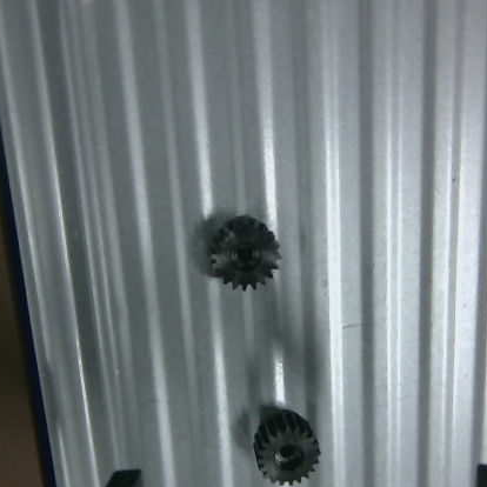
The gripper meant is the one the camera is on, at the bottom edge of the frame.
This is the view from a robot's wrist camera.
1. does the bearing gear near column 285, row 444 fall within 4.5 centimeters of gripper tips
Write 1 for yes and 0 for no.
1
